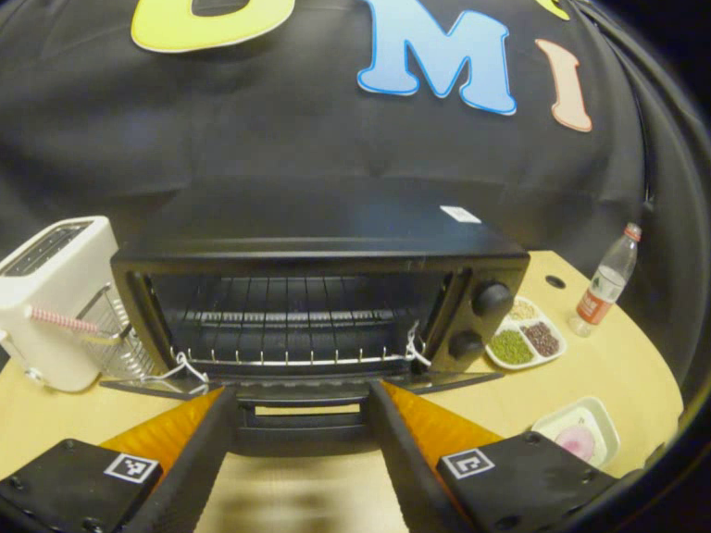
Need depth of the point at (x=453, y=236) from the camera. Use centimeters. Depth: 24.7 cm.
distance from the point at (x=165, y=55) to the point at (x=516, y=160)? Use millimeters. I'd say 726 mm.
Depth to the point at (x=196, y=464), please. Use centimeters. Around 7.0 cm.
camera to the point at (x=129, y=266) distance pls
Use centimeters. 17.0 cm.
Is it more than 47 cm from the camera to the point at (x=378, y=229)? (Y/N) N.
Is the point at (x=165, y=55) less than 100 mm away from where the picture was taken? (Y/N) N.
